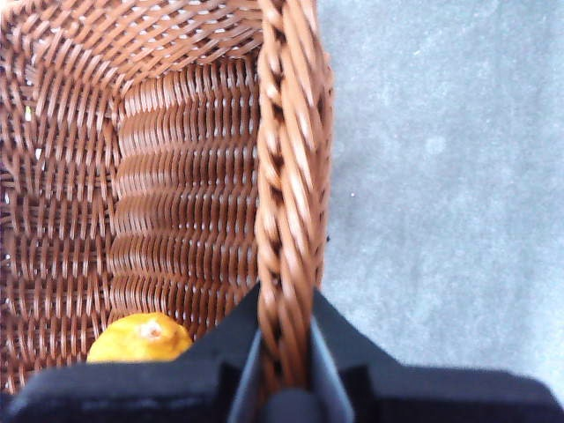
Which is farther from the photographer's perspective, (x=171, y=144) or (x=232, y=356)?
(x=171, y=144)

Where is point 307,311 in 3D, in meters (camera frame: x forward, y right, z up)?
(0.101, 0.005, -0.026)

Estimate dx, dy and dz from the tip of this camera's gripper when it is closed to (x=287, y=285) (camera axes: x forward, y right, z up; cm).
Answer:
(-4.4, 0.0, 0.9)

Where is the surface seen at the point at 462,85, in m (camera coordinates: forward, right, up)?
(0.225, 0.097, 0.071)

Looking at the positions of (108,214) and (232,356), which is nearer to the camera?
(232,356)

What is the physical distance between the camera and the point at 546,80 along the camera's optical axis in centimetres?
20.4

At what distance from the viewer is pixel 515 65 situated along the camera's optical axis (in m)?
0.21

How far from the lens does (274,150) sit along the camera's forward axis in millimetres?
92

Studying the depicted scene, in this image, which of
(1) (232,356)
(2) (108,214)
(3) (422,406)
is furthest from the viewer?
(2) (108,214)

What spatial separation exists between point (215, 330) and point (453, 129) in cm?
18.5

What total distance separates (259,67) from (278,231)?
4.0cm

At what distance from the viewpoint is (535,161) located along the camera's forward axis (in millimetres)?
201

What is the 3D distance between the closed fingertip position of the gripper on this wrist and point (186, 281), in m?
0.08

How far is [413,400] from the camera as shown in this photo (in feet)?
0.17

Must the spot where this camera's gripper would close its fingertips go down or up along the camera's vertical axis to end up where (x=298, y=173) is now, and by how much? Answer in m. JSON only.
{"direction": "up", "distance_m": 0.034}

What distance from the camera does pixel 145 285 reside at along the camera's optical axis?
0.704 ft

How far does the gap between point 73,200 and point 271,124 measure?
186 millimetres

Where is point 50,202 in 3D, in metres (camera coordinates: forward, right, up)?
(0.227, -0.135, 0.005)

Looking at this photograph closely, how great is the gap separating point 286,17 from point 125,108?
0.587 feet

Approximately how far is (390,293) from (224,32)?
0.16m

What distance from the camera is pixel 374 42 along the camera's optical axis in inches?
10.07

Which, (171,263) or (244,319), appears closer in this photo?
(244,319)

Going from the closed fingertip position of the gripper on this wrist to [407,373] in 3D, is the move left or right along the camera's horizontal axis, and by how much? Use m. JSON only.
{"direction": "right", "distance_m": 0.017}

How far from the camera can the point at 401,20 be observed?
25.0 cm

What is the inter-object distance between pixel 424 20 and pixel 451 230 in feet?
0.42

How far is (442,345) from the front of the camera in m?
0.21

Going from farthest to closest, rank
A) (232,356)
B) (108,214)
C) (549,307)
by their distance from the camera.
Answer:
(108,214) > (549,307) > (232,356)
